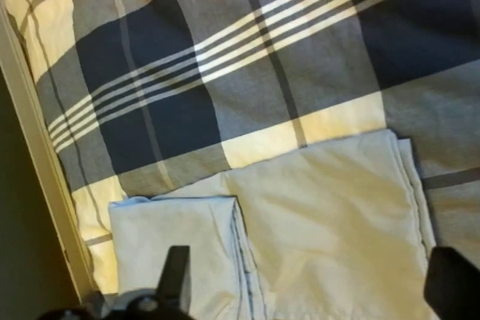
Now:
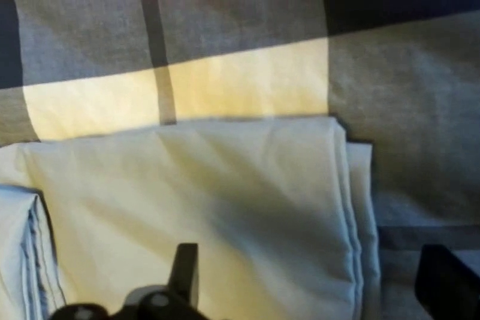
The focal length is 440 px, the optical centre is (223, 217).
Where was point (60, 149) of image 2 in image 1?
[245, 171]
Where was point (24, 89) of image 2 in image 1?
[222, 143]
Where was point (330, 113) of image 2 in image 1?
[387, 127]
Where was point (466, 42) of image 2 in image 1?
[446, 83]
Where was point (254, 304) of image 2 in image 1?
[364, 233]
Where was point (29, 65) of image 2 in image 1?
[223, 130]
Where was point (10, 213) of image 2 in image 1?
[223, 208]
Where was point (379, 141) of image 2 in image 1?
[414, 136]
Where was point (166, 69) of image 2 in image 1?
[298, 119]
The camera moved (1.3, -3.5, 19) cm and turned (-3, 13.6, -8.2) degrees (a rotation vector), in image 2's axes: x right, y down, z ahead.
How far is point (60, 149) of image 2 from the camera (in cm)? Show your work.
In image 1: (245, 171)
Lens distortion: small
Without the rotation = (245, 171) rotated by (3, -13.6, 8.2) degrees = (148, 143)
Parallax in x = 148 − 60 = 88 px
Pixels from centre = 148 − 223 = -75 px
Depth = (focal length × move right − pixels from centre × move ahead) ÷ parallax = (440 × 1.3 − (-75) × 19) ÷ 88 = (572 − (-1425)) ÷ 88 = 1997 ÷ 88 = 22.7 cm
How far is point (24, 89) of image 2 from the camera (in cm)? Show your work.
In image 1: (222, 143)
Lens distortion: small
Without the rotation = (222, 143) rotated by (3, -13.6, 8.2) degrees = (128, 110)
Parallax in x = 128 − 24 = 104 px
Pixels from centre = 128 − 223 = -95 px
Depth = (focal length × move right − pixels from centre × move ahead) ÷ parallax = (440 × 1.3 − (-95) × 19) ÷ 104 = (572 − (-1805)) ÷ 104 = 2377 ÷ 104 = 22.9 cm
